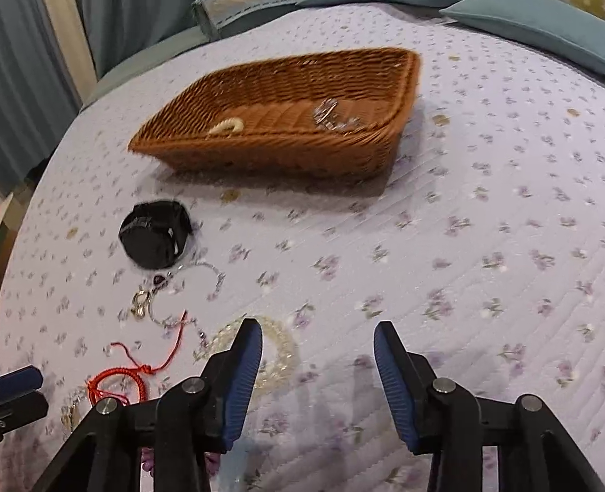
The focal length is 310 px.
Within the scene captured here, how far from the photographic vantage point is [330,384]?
0.463ft

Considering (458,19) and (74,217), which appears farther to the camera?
(458,19)

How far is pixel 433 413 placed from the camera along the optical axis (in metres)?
0.066

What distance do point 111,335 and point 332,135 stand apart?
212 millimetres

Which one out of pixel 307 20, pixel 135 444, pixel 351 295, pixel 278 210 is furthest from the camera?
pixel 307 20

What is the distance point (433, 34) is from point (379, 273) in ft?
1.941

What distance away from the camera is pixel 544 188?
185 mm

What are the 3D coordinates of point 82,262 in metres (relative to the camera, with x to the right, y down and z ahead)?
(-0.224, 0.015, 0.251)

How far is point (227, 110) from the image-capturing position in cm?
38.0

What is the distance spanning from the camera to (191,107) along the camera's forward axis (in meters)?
0.345

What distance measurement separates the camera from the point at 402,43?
48.1cm

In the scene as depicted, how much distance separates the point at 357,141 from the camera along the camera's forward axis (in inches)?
6.89

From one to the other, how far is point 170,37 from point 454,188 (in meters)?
2.139

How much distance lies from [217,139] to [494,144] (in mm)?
244

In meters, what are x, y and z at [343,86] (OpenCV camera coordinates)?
(0.045, -0.181, 0.310)

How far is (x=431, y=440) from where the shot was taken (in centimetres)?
6.0

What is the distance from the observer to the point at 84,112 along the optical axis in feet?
2.499

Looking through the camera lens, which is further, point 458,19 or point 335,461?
point 458,19

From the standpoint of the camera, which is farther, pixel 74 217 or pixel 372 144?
pixel 74 217

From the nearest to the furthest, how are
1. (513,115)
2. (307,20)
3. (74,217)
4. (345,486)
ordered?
(345,486), (513,115), (74,217), (307,20)

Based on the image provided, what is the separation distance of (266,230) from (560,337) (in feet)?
0.690

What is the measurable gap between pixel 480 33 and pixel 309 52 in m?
0.378

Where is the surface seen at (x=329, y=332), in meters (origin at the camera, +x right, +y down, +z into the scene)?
(0.015, 0.047, 0.161)
